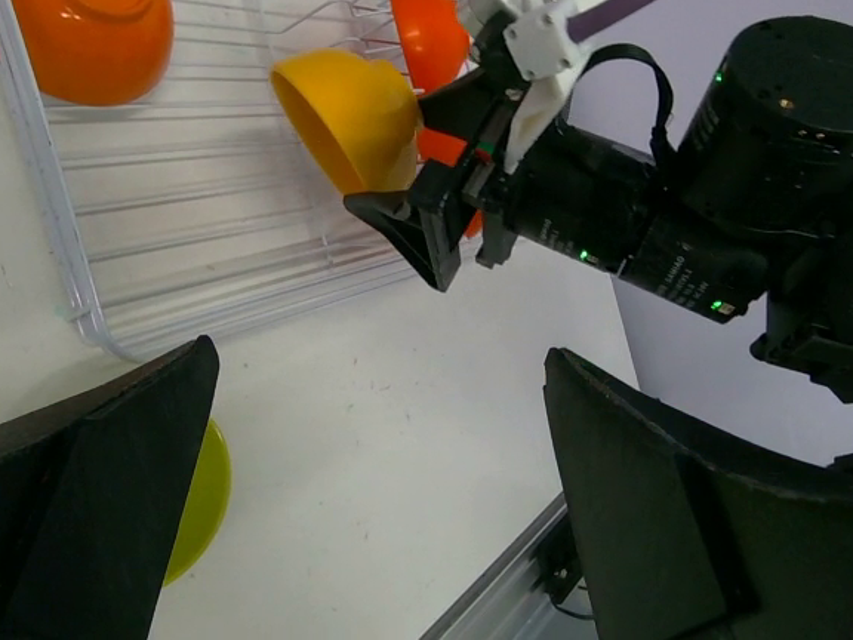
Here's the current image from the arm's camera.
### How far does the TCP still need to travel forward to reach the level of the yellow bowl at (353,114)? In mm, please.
179

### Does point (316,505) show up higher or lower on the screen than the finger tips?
lower

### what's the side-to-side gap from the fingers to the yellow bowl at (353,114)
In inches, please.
0.9 left

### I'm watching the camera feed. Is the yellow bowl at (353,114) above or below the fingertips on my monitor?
above

